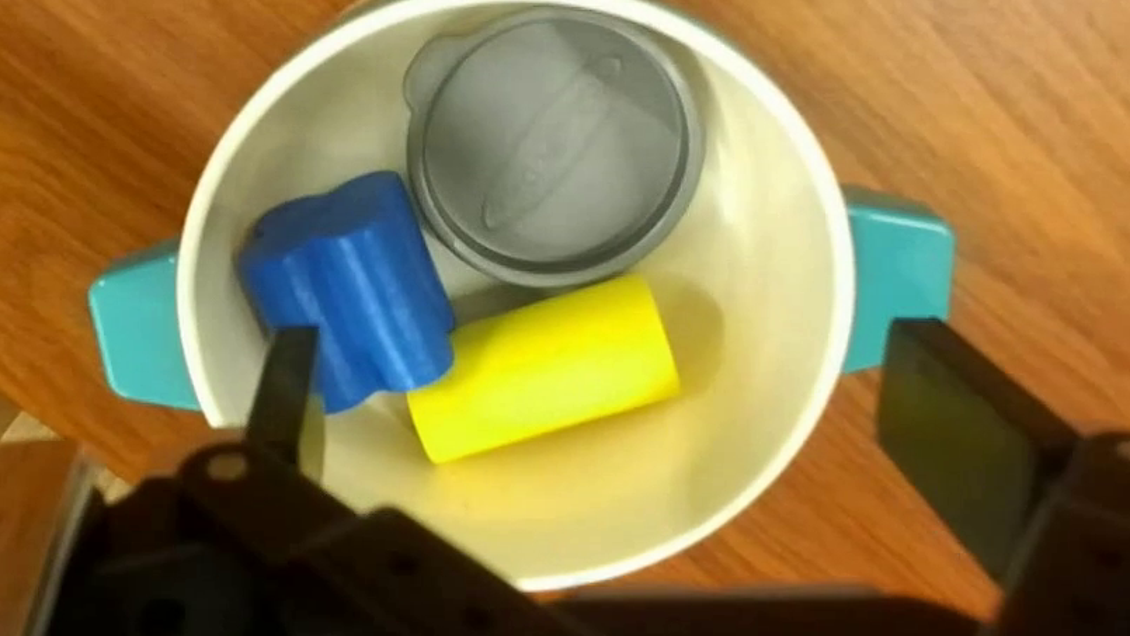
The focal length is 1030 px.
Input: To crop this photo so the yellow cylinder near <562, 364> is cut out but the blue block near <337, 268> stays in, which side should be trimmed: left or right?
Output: Right.
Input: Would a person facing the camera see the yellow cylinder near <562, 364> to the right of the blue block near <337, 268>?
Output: No.
